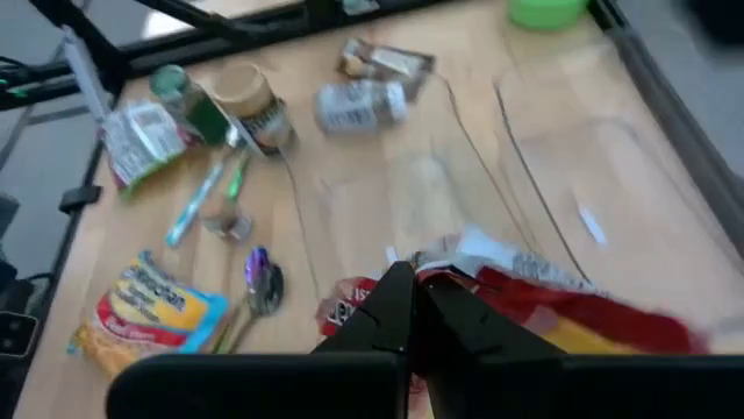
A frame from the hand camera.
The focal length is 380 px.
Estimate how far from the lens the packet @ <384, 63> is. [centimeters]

50.0 centimeters

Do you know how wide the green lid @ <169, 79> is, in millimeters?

44 millimeters

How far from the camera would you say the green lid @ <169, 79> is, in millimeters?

430 millimeters

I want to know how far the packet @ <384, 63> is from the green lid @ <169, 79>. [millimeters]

264 millimeters

